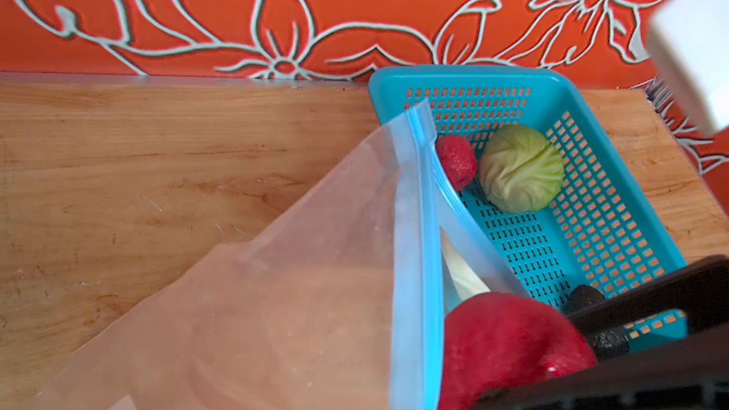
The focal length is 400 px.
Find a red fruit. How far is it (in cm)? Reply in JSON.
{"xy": [452, 147], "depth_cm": 44.4}
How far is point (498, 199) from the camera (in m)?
0.453
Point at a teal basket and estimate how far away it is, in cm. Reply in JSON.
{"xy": [597, 240], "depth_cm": 45.6}
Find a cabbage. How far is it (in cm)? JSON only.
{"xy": [523, 159], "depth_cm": 43.0}
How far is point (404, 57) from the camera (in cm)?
55.2
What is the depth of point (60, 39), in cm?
41.0
